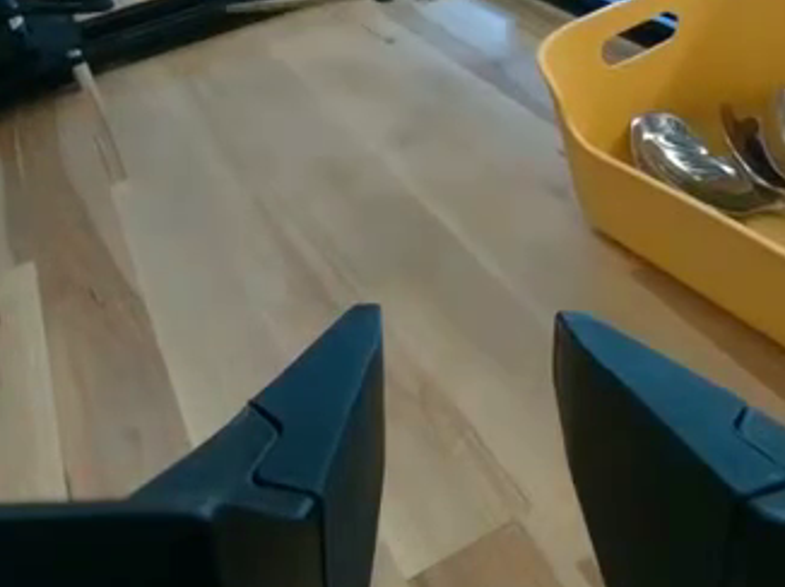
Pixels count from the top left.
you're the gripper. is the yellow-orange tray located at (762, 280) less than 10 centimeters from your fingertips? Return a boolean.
false
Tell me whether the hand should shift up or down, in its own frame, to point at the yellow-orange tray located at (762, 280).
down
